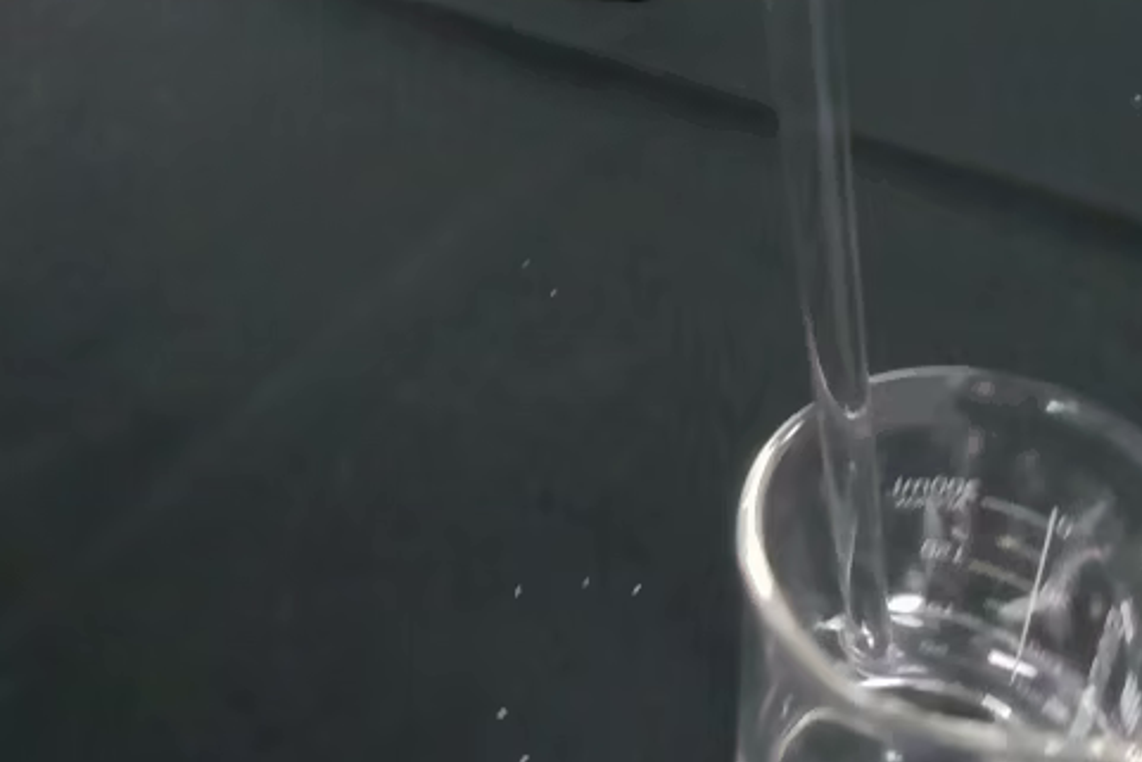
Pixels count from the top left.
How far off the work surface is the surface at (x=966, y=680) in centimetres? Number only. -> 3.3
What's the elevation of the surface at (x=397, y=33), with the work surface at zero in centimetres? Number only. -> 0.0
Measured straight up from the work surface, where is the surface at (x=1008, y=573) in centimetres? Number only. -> 5.8
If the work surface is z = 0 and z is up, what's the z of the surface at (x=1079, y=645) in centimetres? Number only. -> 5.3
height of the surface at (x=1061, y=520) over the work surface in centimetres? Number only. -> 7.5
